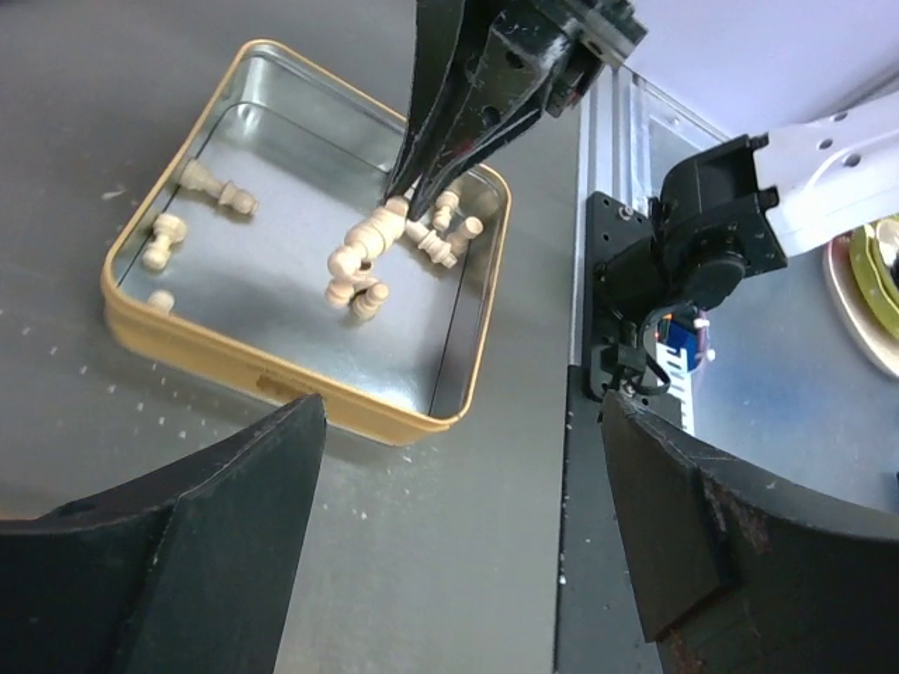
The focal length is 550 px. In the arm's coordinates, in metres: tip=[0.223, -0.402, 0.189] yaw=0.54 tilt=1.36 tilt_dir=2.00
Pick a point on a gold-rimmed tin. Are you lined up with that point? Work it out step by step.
Gold-rimmed tin: pixel (267, 379)
Where the gripper would land, going straight down: (311, 505)
Offset right in the picture: about -0.036 m
Offset up in the picture: about 0.052 m
Picture right, in the arm's axes = (cos(yaw), sin(yaw)) = (cos(0.54), sin(0.54)) = (0.858, 0.514)
Picture up, in the arm's axes = (-sin(yaw), cos(yaw)) = (-0.514, 0.858)
Move = offset right * picture right + offset up * picture up = -0.036 * (0.858, 0.514) + 0.052 * (-0.514, 0.858) = (-0.058, 0.026) m
New position = tip + move = (0.223, -0.402) + (-0.058, 0.026) = (0.165, -0.376) m
Distance to move = sqrt((-0.058)^2 + 0.026^2) = 0.064 m
Lined up (within 0.02 m)? 0.064 >= 0.02, so no
